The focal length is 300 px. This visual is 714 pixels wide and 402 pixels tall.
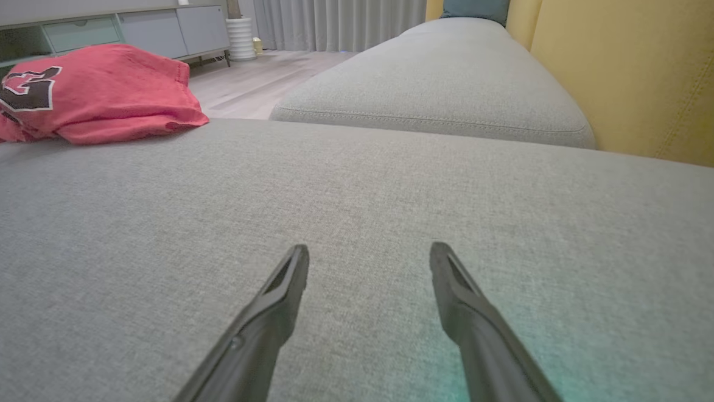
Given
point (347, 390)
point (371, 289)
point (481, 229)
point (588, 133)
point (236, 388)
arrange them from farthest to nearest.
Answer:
point (588, 133) > point (481, 229) > point (371, 289) > point (347, 390) > point (236, 388)

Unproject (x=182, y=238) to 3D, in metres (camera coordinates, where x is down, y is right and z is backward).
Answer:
(0.020, -0.091, -0.155)

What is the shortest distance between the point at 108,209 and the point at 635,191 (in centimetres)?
33.1

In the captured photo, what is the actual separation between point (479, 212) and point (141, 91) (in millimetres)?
379

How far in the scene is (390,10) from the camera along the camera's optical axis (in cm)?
330.9

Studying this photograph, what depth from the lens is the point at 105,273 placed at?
137mm

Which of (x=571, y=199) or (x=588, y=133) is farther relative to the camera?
(x=588, y=133)

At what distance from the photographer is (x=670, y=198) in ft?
0.58

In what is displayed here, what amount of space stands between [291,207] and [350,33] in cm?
384.2

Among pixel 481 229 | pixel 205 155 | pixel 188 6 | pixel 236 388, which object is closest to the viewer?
pixel 236 388

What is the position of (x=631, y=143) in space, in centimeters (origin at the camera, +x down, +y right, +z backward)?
(-8.0, 37.5, -39.8)

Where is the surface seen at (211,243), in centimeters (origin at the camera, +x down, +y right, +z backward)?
(2.1, -7.3, -15.1)

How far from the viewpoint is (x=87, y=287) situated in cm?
13.1

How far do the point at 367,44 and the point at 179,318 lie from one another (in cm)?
384.7

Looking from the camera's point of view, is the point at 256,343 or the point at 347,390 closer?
the point at 256,343

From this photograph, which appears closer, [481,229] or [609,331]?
[609,331]

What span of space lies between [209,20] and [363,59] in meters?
2.58

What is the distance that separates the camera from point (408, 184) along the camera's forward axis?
7.57 inches

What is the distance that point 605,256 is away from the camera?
130mm

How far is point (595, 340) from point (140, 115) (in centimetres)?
40.4

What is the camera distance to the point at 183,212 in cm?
17.5

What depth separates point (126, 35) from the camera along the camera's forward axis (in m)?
2.02

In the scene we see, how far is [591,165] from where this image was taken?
22.1 cm
